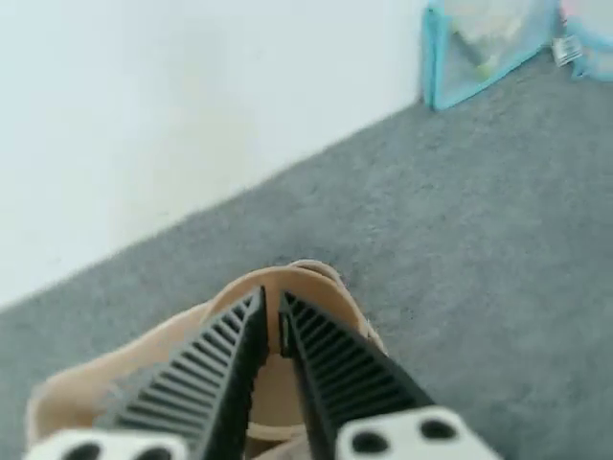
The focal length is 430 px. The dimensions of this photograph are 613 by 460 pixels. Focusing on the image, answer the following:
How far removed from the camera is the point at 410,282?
346mm

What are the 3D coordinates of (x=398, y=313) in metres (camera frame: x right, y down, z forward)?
(0.072, 0.062, 0.334)

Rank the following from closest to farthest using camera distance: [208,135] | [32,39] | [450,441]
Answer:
[450,441] → [32,39] → [208,135]

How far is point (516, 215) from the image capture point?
0.376m

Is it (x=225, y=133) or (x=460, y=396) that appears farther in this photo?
(x=225, y=133)

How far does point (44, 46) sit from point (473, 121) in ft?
1.222

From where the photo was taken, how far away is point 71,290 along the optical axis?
1.184 feet

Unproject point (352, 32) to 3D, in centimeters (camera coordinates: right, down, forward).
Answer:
(4.6, -19.5, 42.0)

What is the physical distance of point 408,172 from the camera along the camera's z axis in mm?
405

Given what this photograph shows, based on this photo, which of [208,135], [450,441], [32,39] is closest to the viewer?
[450,441]

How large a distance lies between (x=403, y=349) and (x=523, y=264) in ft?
0.407

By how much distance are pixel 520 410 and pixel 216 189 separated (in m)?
0.328

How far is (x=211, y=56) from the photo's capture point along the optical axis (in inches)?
14.32

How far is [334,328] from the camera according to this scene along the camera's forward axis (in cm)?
10.8

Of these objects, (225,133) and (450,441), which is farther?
(225,133)

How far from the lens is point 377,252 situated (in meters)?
0.362

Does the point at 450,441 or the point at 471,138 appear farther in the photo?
the point at 471,138

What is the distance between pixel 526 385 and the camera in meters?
0.306

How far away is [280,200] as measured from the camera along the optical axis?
15.57 inches

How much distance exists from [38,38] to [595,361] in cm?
44.6

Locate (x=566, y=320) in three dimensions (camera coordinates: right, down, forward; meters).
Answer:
(0.196, 0.065, 0.327)

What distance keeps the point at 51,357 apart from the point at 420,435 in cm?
34.2

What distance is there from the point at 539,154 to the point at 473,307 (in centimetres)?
17.7
